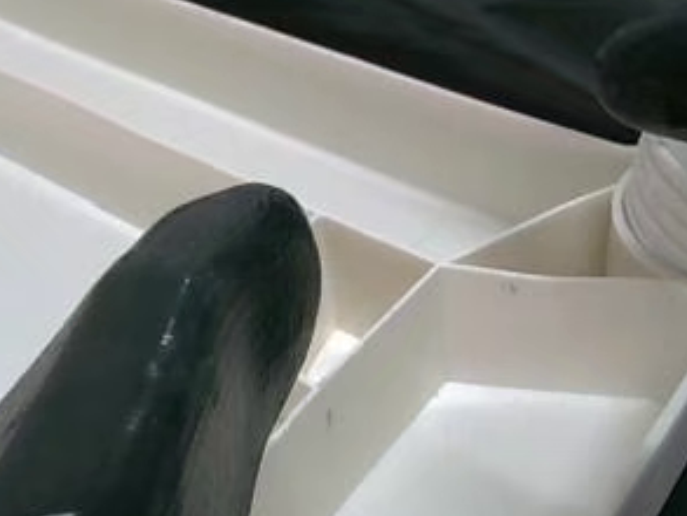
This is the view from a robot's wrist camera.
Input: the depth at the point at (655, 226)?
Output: 18 centimeters
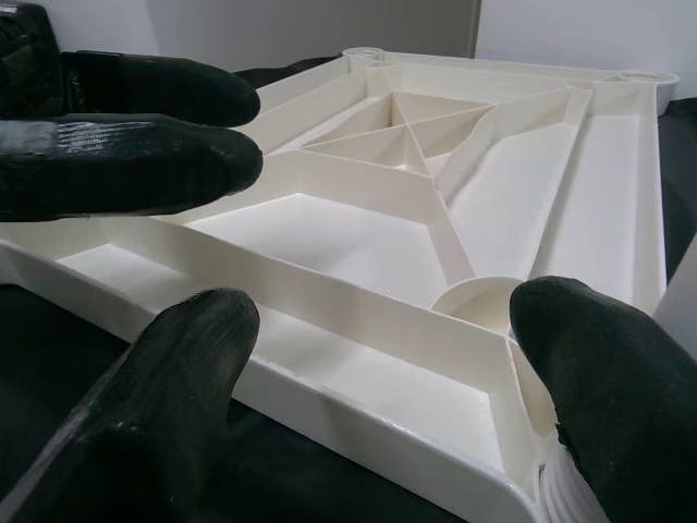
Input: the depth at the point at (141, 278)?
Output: 21 centimeters
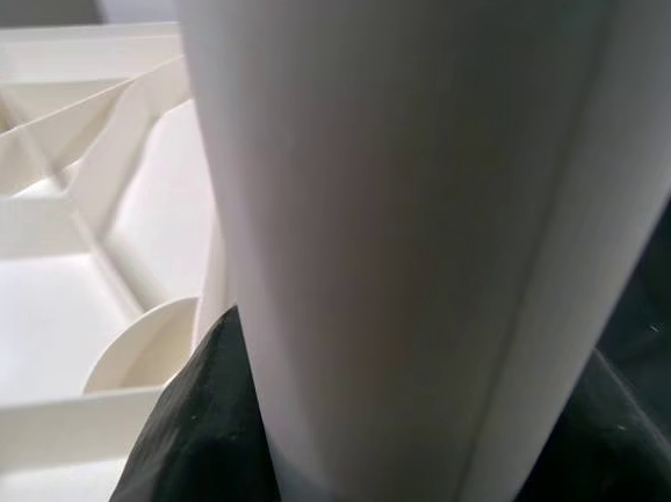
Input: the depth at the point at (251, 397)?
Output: 6 centimeters
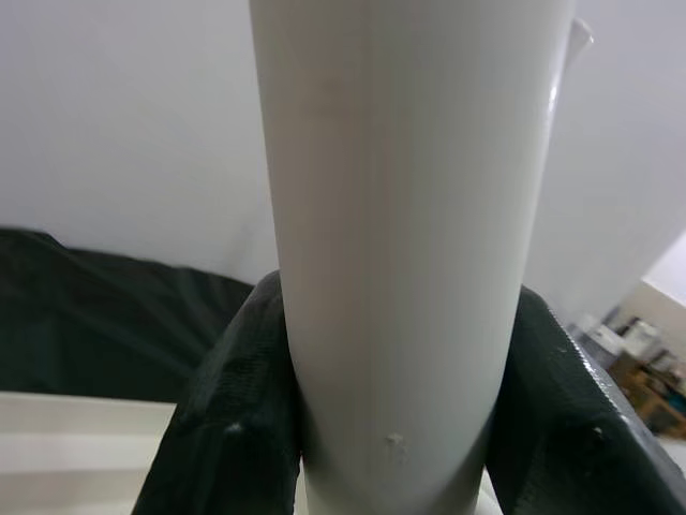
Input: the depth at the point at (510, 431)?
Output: 6 centimeters
